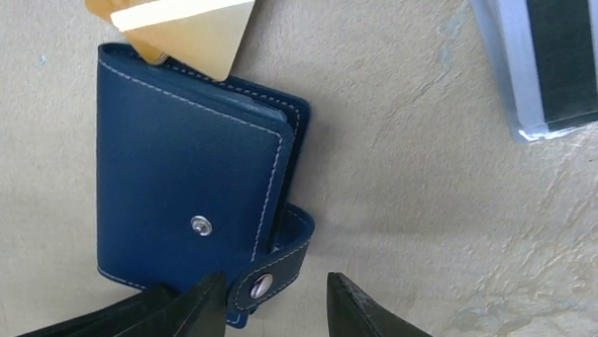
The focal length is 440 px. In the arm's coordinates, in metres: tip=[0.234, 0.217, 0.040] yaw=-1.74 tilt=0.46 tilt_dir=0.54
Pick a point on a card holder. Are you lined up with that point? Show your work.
Card holder: at (199, 137)
Spot straight below the gripper: (278, 280)
Gap right in the picture: about -0.031 m
Gap up in the picture: about 0.045 m
Picture right, in the arm's axes = (cos(yaw), sin(yaw)) = (cos(-1.74), sin(-1.74)) = (-0.168, -0.986)
Picture up, in the arm's axes = (-sin(yaw), cos(yaw)) = (0.986, -0.168)
Move = gap right * picture right + gap up * picture up = -0.031 * (-0.168, -0.986) + 0.045 * (0.986, -0.168) = (0.050, 0.023) m
New position = tip + move = (0.234, 0.217) + (0.050, 0.023) = (0.284, 0.240) m
Distance to move = sqrt(0.050^2 + 0.023^2) = 0.055 m
Lined up (within 0.02 m)? 0.055 >= 0.02, so no
